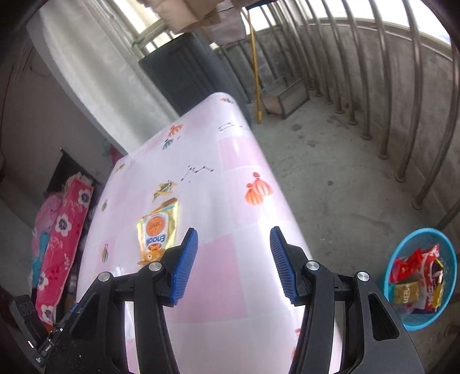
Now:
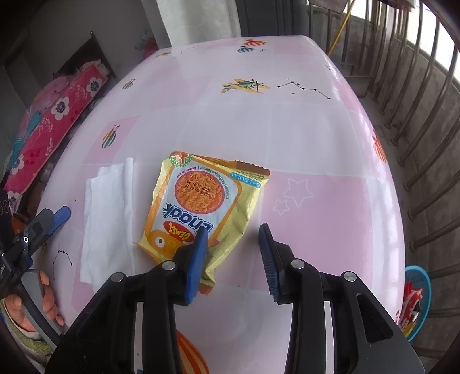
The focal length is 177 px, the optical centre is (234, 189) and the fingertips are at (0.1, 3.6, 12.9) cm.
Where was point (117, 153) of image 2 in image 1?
[111, 264]
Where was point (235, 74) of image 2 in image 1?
[159, 180]
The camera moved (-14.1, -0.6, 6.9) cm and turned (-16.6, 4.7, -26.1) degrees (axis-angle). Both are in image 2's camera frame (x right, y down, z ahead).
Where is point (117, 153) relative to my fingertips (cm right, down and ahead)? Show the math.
In image 1: (111, 264)
Lens distortion: too large to triangulate
Depth by eye ≈ 19.4 cm
Right of the camera ≈ -15.6 cm
Down from the camera ≈ -4.8 cm
From the fingertips = (right, down, depth) - fingertips = (-15.6, -4.8, 19.4) - (0.1, 3.6, 12.9) = (-15.7, -8.4, 6.5) cm
Between the fingers? no
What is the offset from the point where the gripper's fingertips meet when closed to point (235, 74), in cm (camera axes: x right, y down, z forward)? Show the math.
In image 1: (159, 180)
Lens distortion: too large to triangulate
Depth by eye ≈ 24.1 cm
Right of the camera ≈ 0.1 cm
Down from the camera ≈ -18.3 cm
From the fingertips = (right, down, depth) - fingertips = (0.1, -18.3, 24.1) - (0.1, 3.6, 12.9) = (0.0, -21.9, 11.2) cm
Between the fingers? no
